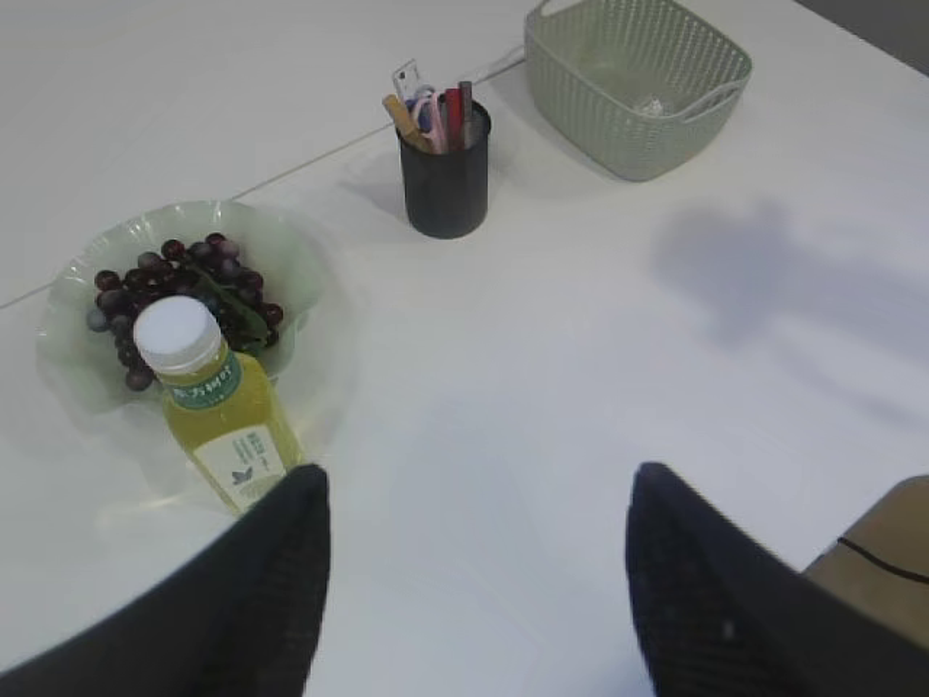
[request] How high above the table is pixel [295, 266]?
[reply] 3.7 cm
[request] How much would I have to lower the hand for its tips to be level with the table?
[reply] 39.1 cm
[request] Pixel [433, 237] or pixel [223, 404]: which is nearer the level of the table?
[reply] Pixel [433, 237]
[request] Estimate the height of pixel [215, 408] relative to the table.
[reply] 14.5 cm
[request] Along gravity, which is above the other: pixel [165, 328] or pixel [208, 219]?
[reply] Pixel [165, 328]
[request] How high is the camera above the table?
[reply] 50.8 cm
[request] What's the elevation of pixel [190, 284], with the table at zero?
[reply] 3.9 cm
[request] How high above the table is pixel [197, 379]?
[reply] 17.6 cm
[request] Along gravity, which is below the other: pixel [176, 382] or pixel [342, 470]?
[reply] Pixel [342, 470]
